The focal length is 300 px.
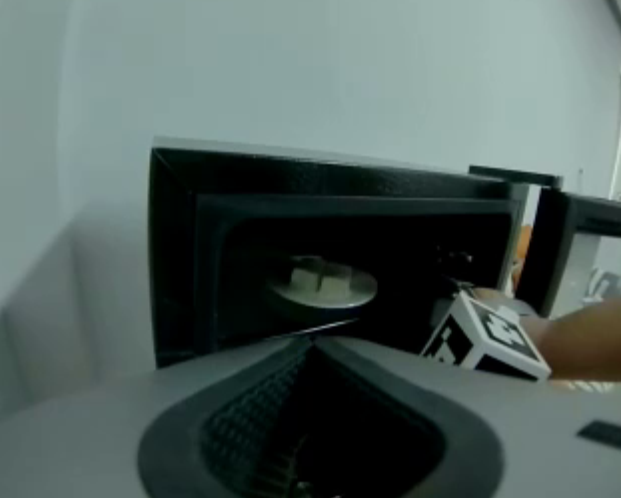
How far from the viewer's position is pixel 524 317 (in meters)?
0.240

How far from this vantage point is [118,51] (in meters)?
0.407

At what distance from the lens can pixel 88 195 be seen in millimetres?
484

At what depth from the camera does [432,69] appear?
72.4 centimetres

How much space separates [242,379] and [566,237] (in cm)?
33.0

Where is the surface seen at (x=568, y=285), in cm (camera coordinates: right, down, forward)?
(30.3, 5.4, 29.8)

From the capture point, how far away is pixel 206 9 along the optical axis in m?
0.443

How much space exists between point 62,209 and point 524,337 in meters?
0.689

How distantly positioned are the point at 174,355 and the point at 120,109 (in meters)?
0.501

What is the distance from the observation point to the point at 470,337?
19.0 centimetres

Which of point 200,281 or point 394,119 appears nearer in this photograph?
point 200,281

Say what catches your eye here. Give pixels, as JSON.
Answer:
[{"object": "plate", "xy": [324, 281]}]

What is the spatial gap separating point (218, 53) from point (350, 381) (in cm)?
60.5

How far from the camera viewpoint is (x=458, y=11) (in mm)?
698

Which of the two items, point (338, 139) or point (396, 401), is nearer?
point (396, 401)

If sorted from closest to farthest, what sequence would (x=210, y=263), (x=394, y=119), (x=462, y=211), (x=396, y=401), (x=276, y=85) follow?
(x=396, y=401) → (x=210, y=263) → (x=462, y=211) → (x=276, y=85) → (x=394, y=119)

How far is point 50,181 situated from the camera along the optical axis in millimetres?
437

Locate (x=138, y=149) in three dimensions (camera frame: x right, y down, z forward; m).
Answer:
(-0.322, -0.177, 0.495)
